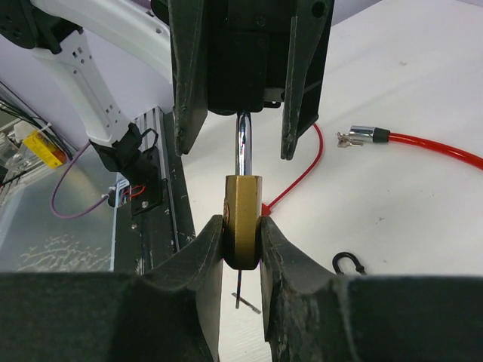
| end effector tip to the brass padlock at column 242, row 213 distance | 0.029 meters |
